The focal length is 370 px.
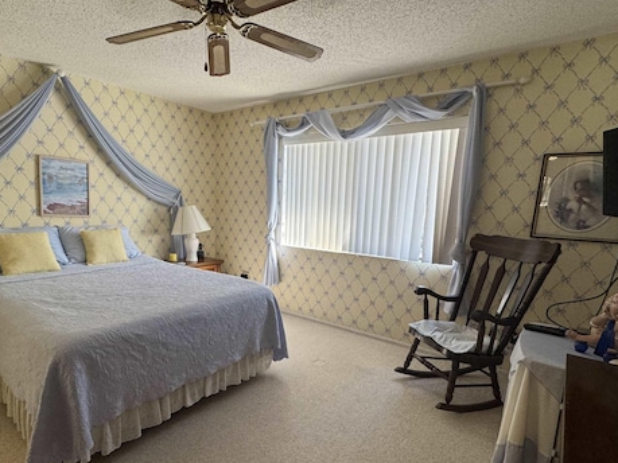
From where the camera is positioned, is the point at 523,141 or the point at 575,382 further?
the point at 523,141

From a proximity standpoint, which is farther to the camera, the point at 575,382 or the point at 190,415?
the point at 190,415

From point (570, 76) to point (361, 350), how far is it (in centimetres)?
254

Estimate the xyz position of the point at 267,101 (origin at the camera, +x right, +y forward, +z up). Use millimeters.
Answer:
(-500, 4308, 1458)

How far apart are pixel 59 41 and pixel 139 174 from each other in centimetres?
148

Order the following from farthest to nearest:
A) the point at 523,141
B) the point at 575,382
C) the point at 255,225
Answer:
the point at 255,225
the point at 523,141
the point at 575,382

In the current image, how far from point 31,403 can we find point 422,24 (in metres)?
3.05

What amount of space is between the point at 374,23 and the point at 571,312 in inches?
94.1

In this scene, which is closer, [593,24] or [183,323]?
[183,323]

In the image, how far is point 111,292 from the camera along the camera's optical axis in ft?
7.65

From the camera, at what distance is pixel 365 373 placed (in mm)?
2904

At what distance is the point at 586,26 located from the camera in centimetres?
258

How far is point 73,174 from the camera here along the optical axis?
11.2ft

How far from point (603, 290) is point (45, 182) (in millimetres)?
4519

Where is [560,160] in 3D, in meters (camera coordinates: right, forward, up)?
(1.72, 2.82, 0.47)

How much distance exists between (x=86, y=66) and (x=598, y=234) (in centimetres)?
417

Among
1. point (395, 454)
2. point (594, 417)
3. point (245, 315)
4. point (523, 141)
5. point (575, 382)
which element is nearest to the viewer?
point (594, 417)

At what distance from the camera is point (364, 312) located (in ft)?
12.3

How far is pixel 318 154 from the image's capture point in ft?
13.2

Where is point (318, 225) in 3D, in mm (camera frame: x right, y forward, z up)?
(80, 4075, 50)

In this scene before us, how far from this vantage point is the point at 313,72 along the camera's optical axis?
11.1 feet

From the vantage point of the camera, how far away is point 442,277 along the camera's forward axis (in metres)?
3.33

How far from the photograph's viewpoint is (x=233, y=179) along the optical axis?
473cm
